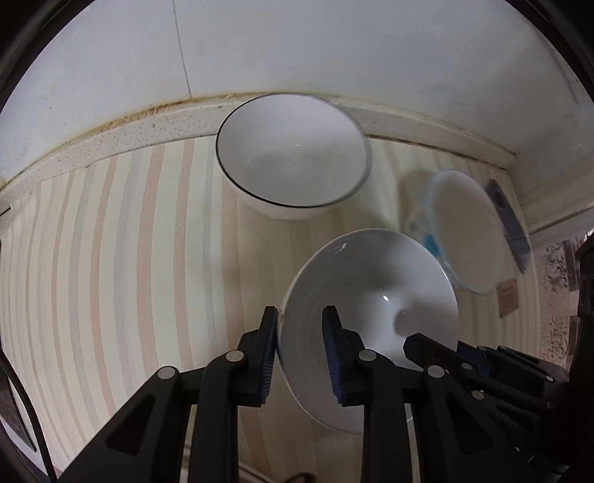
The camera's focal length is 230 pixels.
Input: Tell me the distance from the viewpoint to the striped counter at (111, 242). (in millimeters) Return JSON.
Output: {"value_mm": 171}
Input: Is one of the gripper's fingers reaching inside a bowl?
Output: Yes, it is.
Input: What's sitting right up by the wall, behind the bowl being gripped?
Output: A white bowl with a dark rim is next to the wall.
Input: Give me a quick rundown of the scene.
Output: A black gripper is at the edge of a round white bowl on a striped surface. Another white bowl with a dark rim sits near the wall, and a pale cup or bowl with some blue on its side is to the right. The wall behind is white with a stained, yellowish seam along the bottom.
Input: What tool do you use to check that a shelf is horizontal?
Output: A spirit level.
